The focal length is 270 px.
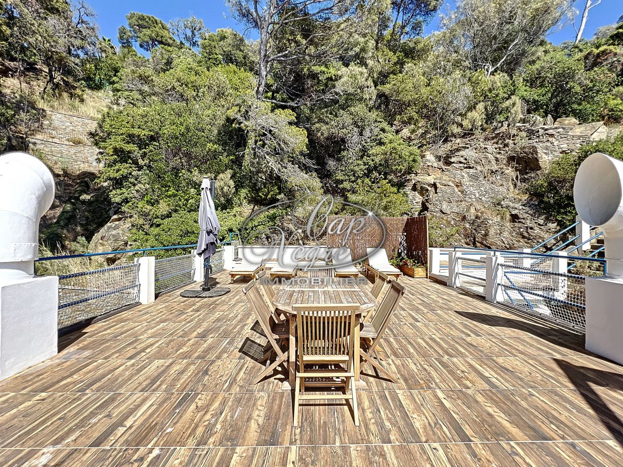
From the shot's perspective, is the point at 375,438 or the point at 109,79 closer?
the point at 375,438

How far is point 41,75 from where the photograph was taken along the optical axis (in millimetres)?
17825

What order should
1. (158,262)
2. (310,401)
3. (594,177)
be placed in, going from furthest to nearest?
(158,262) > (594,177) > (310,401)

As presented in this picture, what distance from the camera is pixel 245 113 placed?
42.9ft

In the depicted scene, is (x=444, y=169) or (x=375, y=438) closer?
(x=375, y=438)

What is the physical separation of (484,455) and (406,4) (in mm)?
23974

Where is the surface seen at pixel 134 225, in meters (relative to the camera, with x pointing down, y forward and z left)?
(-0.37, 13.48, 8.48)

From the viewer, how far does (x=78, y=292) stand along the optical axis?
5.11 m

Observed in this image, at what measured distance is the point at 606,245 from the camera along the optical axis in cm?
312

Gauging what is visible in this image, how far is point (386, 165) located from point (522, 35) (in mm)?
13520

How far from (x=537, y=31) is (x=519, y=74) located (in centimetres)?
261

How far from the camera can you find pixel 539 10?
53.3 feet

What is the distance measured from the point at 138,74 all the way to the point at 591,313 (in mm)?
21096

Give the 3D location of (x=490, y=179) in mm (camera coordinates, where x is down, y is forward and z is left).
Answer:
(-2833, 14056, -9465)

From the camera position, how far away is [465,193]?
45.1ft

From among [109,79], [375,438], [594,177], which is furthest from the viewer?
[109,79]

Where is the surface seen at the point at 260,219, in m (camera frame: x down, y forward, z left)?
(-0.71, 13.65, 2.48)

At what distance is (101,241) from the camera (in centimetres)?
1411

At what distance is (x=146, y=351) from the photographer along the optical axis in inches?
131

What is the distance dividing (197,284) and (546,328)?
24.3 feet

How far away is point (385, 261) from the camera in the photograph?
866 centimetres

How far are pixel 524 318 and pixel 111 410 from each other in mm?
5657
